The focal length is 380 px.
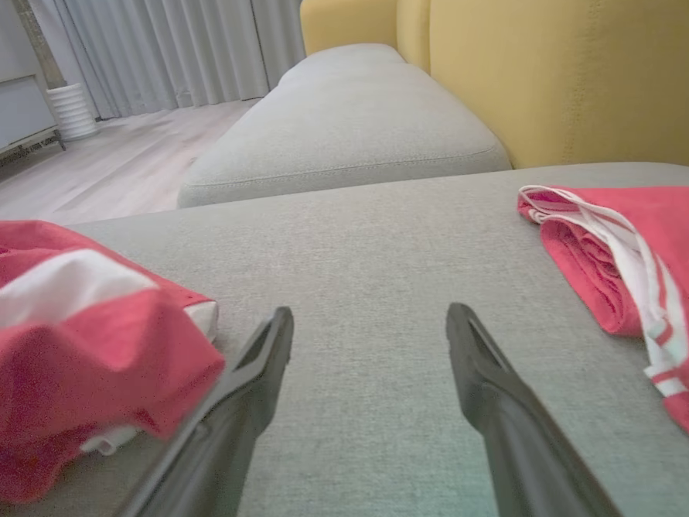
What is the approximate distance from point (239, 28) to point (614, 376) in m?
3.965

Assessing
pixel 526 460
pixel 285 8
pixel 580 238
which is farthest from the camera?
pixel 285 8

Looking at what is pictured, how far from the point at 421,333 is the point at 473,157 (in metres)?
0.476

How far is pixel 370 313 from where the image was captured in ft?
0.705

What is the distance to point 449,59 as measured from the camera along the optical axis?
3.612ft

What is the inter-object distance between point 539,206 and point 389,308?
0.443 ft

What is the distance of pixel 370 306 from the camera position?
221 millimetres

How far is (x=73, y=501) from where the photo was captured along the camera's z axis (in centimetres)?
15.0

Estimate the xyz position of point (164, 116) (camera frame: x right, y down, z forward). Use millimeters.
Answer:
(-1574, -1239, 3494)

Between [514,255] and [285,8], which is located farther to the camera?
[285,8]

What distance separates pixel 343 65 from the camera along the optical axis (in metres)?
1.478

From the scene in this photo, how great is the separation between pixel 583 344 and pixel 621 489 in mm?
70

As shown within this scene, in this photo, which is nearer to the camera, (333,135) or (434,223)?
(434,223)

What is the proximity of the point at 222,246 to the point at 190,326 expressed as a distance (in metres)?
0.153

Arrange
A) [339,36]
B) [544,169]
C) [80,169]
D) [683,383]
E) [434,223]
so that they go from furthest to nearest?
1. [339,36]
2. [80,169]
3. [544,169]
4. [434,223]
5. [683,383]

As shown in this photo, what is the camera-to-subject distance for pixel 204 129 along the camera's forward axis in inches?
107.62

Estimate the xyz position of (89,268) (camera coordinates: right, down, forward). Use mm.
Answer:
(-108, 5, 166)

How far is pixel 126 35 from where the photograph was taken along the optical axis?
11.249ft

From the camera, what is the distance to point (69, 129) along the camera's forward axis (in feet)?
9.936

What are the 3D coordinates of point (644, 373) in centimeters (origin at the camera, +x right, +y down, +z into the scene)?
(13.7, 5.2, 16.1)

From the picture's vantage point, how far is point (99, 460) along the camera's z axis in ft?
0.536

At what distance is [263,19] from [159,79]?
1084 mm

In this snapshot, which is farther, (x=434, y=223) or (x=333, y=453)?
(x=434, y=223)
